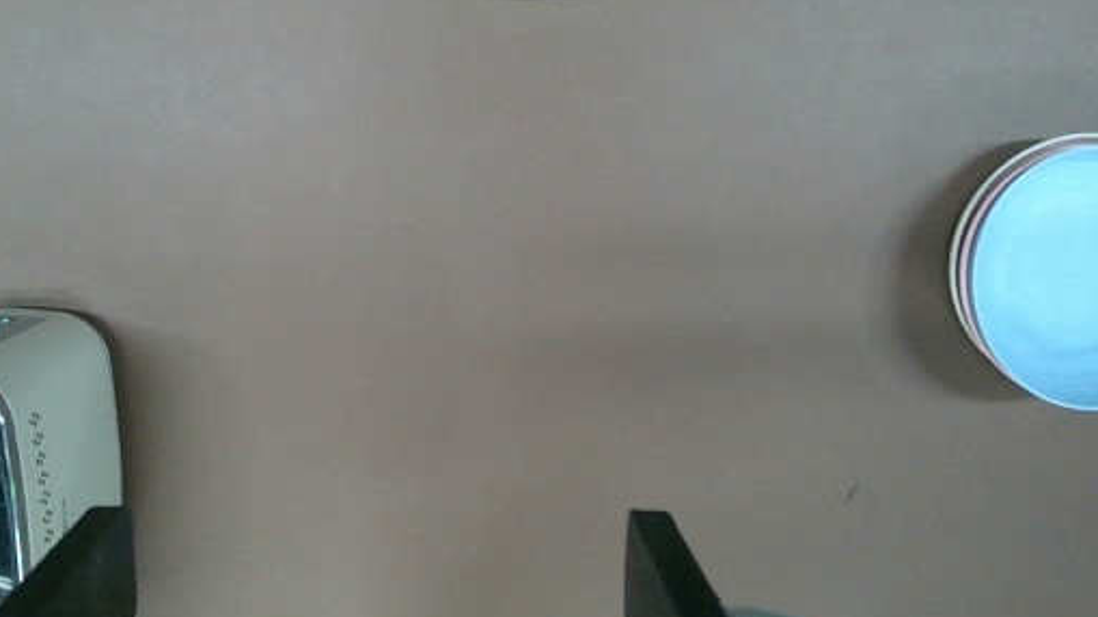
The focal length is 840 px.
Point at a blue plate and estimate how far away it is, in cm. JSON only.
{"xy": [1045, 244], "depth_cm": 64.6}
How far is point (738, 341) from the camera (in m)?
0.673
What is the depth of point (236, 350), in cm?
67.5
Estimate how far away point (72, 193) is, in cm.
66.0
